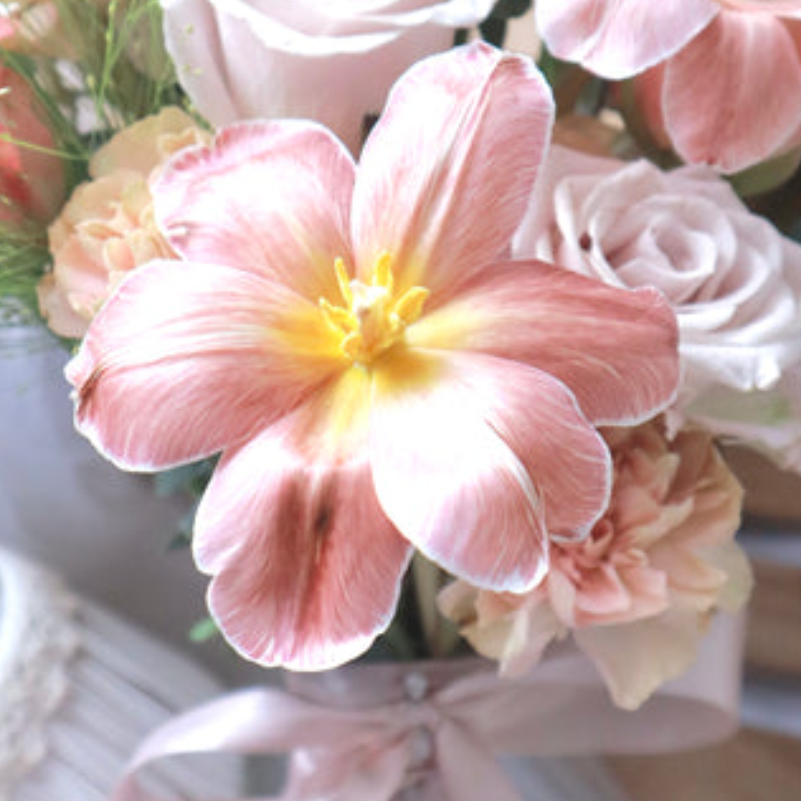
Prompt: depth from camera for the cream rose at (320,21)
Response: 45.4 centimetres or so.

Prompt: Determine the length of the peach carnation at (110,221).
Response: Around 5.3 centimetres, longest side.

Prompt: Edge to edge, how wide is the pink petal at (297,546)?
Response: I'd put it at 3.7 centimetres.

